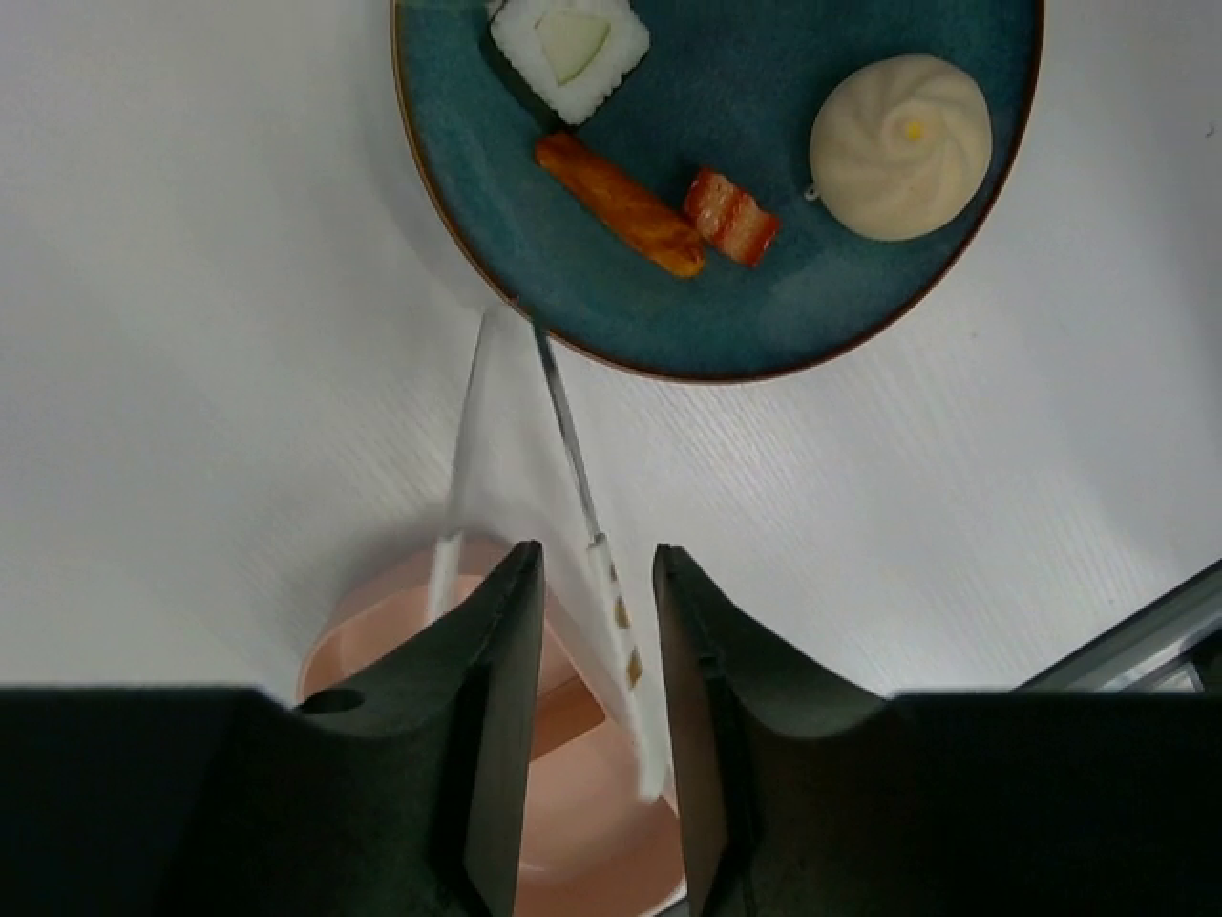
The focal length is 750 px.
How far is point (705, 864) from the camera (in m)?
0.084
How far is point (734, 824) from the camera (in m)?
0.066
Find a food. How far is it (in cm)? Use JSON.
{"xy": [902, 134], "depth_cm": 23.4}
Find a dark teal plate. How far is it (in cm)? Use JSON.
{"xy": [728, 90], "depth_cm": 26.2}
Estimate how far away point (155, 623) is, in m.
0.305
